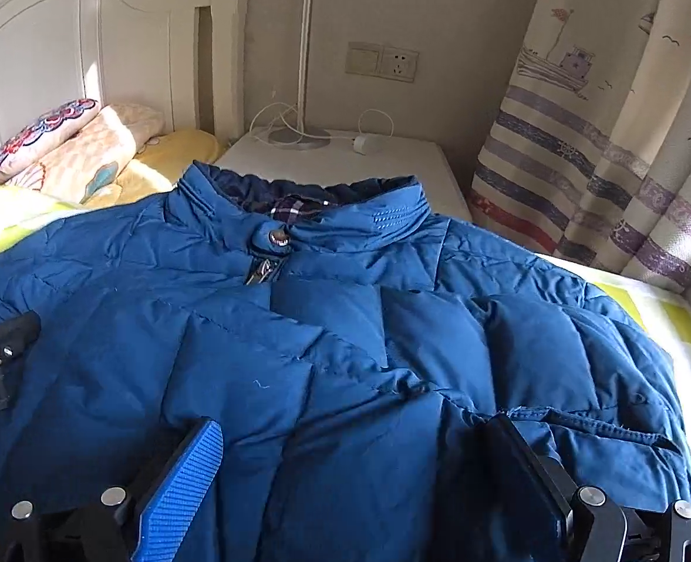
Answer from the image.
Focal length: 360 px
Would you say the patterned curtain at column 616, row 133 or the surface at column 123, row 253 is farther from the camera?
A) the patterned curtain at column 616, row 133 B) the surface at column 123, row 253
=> A) the patterned curtain at column 616, row 133
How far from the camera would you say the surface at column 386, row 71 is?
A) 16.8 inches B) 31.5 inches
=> B) 31.5 inches
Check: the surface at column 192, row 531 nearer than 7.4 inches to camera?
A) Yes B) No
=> A) Yes
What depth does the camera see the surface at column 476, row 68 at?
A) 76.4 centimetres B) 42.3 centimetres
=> A) 76.4 centimetres
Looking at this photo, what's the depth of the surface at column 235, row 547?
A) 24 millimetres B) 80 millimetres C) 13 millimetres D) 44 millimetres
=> B) 80 millimetres
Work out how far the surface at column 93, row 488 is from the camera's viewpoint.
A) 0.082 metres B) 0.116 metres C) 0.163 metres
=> A) 0.082 metres
